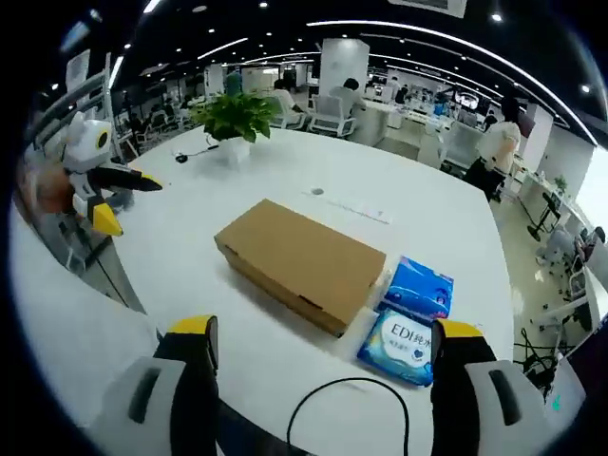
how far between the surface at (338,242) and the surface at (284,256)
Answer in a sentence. distance from the surface at (338,242) to the surface at (284,256) is roughly 4.0 inches
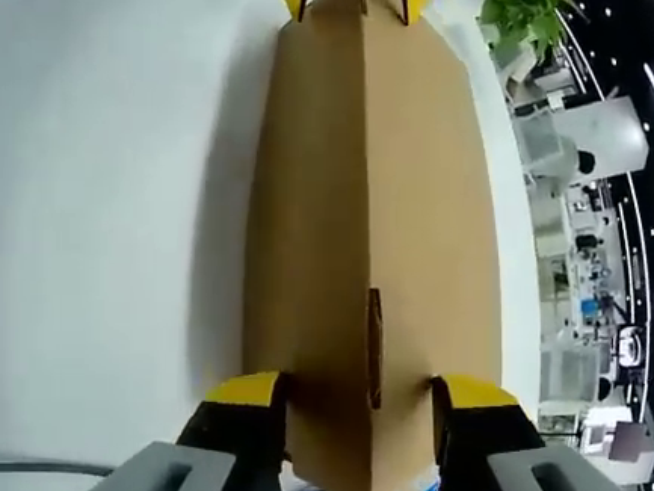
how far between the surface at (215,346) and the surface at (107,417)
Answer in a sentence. distance from the surface at (215,346) to the surface at (107,417) is roughly 2.8 inches
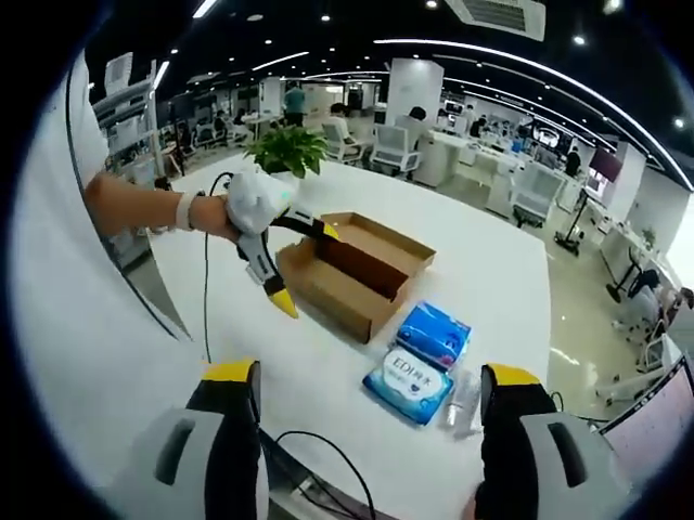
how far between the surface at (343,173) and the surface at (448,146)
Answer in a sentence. distance from the surface at (343,173) to the surface at (448,146) is roughly 101.3 inches
